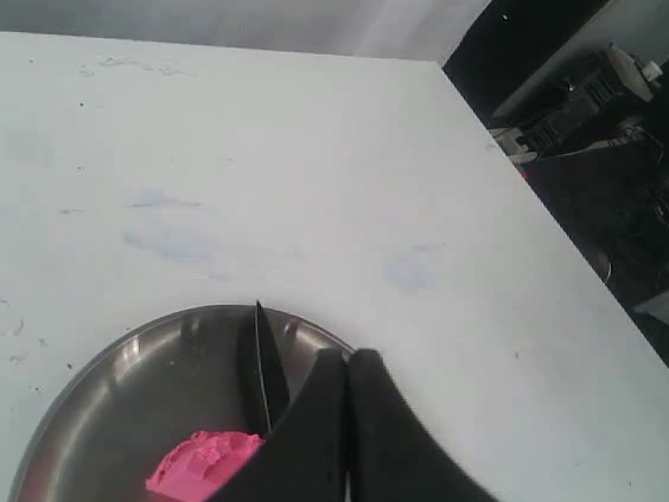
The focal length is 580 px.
Compared with the spot at 243,110, is the spot at 116,372 closer to the camera? Answer yes or no.
yes

What is the range offset of the spot at 635,299 behind the spot at 280,59?
approximately 1.730 metres

What's the z-distance of the spot at 484,312 from the camera?
approximately 0.560 metres

How far is the spot at 116,372 from the spot at 619,222?
approximately 2.838 metres

depth check: the spot at 619,222 vs the spot at 20,283, which is farther
the spot at 619,222

Determine the distance from the spot at 484,312 to the spot at 280,59.
approximately 0.344 metres

